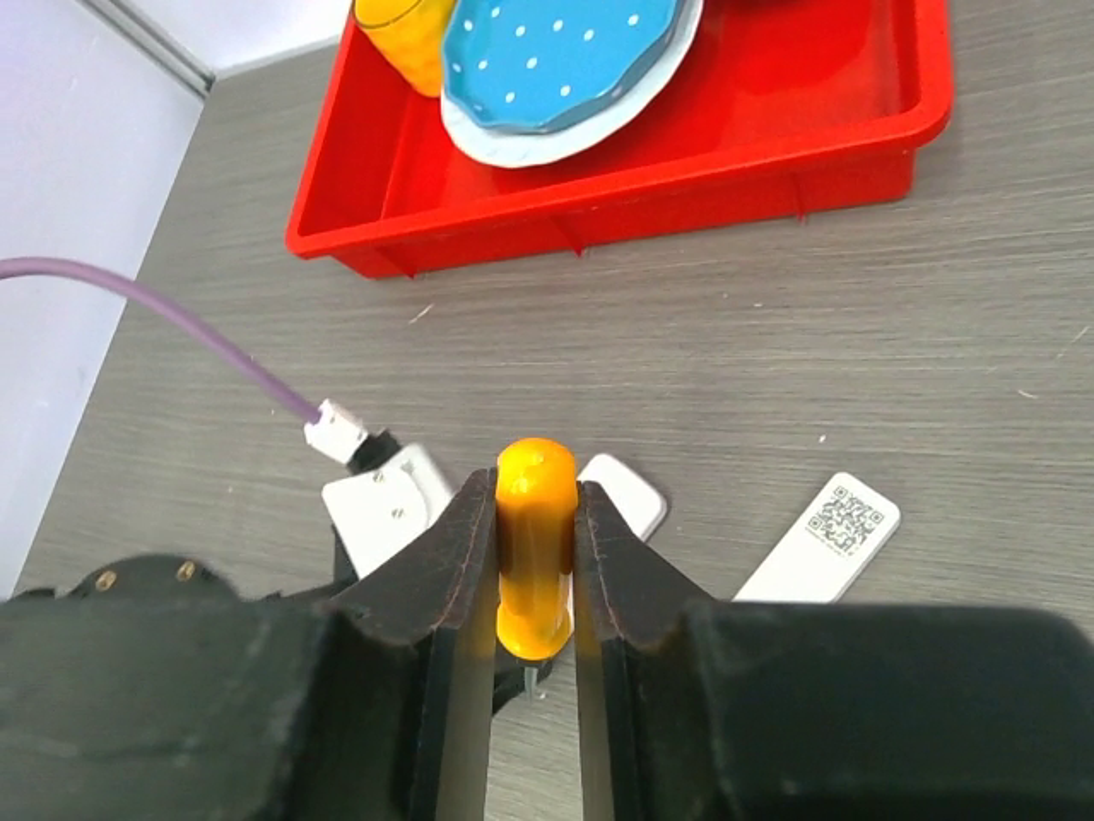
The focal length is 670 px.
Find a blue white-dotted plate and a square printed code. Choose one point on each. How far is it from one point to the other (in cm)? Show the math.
Blue white-dotted plate: at (564, 59), depth ≈ 46.2 cm
Square printed code: at (824, 534), depth ≈ 32.1 cm
Gap across the image ≈ 32.7 cm
Depth gap = 46.2 − 32.1 = 14.1 cm
Distance = √(gap across the image² + depth gap²) = √(32.7² + 14.1²) = 35.6 cm
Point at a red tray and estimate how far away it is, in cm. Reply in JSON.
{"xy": [652, 197], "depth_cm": 37.4}
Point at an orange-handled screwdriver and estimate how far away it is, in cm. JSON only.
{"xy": [535, 582], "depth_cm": 13.4}
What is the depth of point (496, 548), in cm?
11.9
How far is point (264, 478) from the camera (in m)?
0.54
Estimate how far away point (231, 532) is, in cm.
53.4
